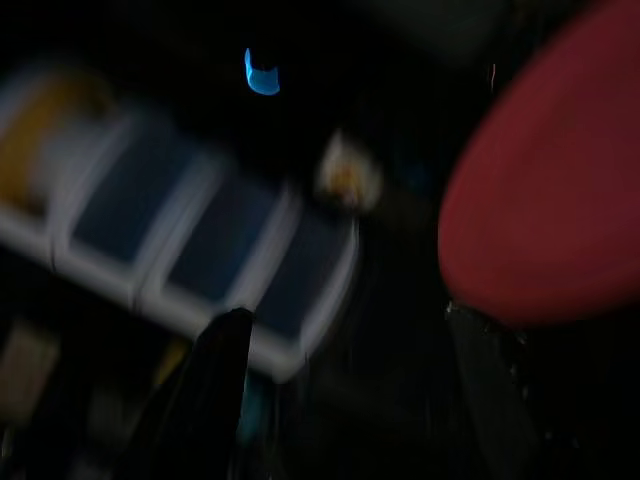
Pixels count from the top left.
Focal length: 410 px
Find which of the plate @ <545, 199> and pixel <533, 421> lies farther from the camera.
plate @ <545, 199>
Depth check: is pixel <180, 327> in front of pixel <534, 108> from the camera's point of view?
Nope.
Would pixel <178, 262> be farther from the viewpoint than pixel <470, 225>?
Yep.
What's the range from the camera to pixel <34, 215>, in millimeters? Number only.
440
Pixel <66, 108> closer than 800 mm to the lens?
Yep.
